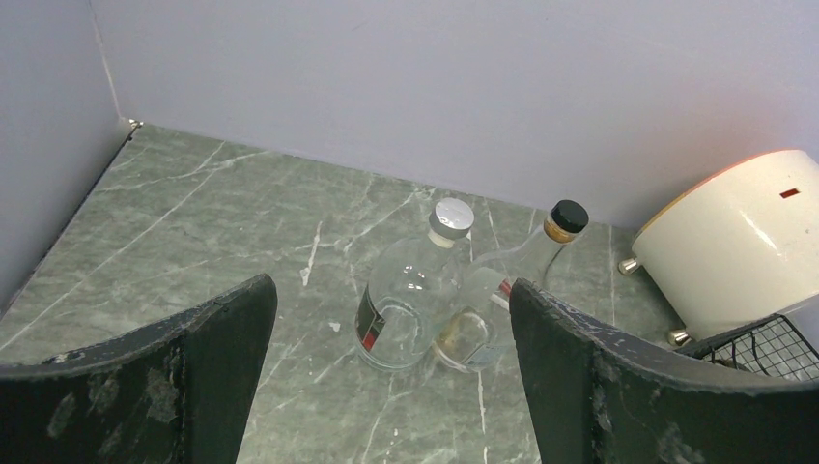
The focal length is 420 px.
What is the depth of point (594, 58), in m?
0.522
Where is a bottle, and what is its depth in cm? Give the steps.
Location: (405, 311)
Opposite edges: (374, 267), (454, 298)
Size in the image = √((454 - 374)² + (298 - 267)²) = 86 px
Real size ≈ 8.1 cm
Depth = focal length · real size / size in the image = 420 · 8.1 / 86 = 39.6 cm
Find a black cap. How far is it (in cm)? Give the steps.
Location: (570, 217)
Opposite edges: (556, 204), (583, 227)
Size in the image = √((583 - 556)² + (227 - 204)²) = 35 px
Real size ≈ 2.7 cm
Depth = focal length · real size / size in the image = 420 · 2.7 / 35 = 32.4 cm
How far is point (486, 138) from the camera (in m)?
0.620
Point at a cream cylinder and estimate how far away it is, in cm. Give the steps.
Location: (726, 248)
Opposite edges: (711, 177), (771, 312)
Size in the image = √((771 - 711)² + (312 - 177)²) = 148 px
Real size ≈ 16.9 cm
Depth = focal length · real size / size in the image = 420 · 16.9 / 148 = 48.0 cm
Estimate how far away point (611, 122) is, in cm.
59.0
